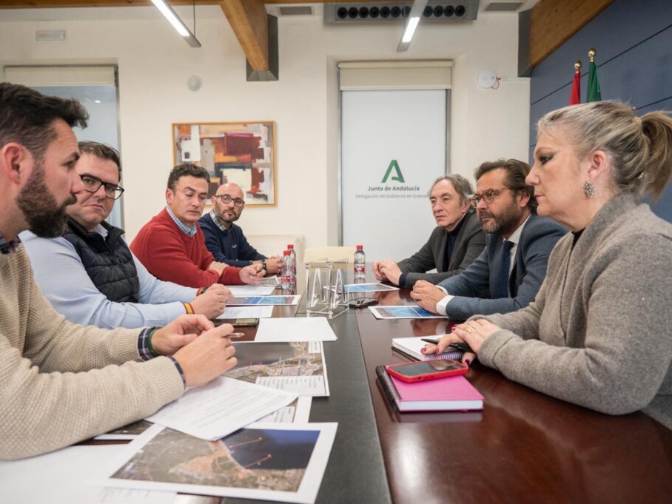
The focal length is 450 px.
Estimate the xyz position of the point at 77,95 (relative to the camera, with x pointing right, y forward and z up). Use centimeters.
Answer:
(-290, 497, 176)

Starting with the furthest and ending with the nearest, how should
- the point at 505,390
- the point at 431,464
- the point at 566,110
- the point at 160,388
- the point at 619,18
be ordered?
the point at 619,18 > the point at 566,110 > the point at 505,390 > the point at 160,388 > the point at 431,464

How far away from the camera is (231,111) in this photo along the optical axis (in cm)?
472

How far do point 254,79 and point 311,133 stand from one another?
80 cm

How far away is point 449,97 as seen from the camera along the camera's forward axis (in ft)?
16.8

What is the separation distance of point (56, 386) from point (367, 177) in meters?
4.62

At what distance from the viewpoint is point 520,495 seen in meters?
0.65

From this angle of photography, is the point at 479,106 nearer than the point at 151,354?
No

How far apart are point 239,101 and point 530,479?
4643 mm

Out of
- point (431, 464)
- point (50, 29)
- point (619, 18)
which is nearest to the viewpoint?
point (431, 464)

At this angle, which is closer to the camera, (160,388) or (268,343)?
(160,388)

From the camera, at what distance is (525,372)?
104 cm

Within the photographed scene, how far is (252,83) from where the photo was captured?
15.5ft

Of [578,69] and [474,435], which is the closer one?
[474,435]

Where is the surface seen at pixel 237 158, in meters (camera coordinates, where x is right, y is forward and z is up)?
(-1.05, 4.75, 0.99)

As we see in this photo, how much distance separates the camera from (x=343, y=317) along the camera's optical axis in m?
1.78

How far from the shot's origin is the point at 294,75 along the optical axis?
471cm

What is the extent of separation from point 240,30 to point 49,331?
3.43 meters

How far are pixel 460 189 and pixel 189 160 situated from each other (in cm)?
295

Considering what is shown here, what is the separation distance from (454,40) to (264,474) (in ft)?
16.3

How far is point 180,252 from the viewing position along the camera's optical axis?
2.63 m

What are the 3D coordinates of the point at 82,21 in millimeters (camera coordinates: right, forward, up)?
(-2635, 4609, 2392)

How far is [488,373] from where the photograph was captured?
1.15 metres
